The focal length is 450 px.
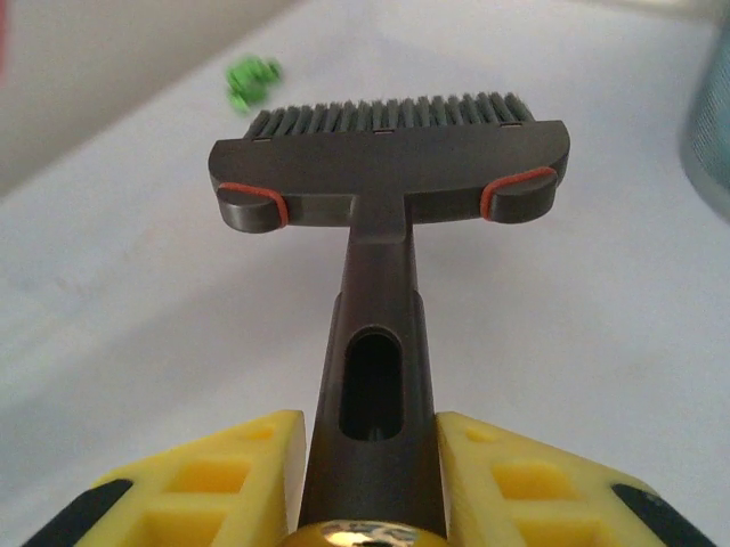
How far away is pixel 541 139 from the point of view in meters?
0.17

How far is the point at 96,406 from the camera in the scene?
29.9cm

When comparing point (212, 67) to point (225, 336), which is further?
point (212, 67)

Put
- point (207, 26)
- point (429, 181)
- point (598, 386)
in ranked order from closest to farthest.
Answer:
point (429, 181) < point (598, 386) < point (207, 26)

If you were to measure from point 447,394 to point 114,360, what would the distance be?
234 millimetres

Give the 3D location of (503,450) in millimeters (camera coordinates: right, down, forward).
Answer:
(23, 29, 73)

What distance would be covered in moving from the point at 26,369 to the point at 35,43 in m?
0.35

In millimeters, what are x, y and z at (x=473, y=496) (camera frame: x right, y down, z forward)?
(16, 31, 62)

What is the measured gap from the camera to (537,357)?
261 millimetres

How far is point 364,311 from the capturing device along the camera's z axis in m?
0.10

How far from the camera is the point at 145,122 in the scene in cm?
49.7

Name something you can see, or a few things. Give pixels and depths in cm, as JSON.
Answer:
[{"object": "dark brush", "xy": [388, 171], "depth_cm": 16.0}]

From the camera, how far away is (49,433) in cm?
29.4

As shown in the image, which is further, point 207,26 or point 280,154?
point 207,26

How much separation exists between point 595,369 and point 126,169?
1.483ft

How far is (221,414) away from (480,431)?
23.3 centimetres

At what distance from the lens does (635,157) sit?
0.33 meters

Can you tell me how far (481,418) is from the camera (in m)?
0.25
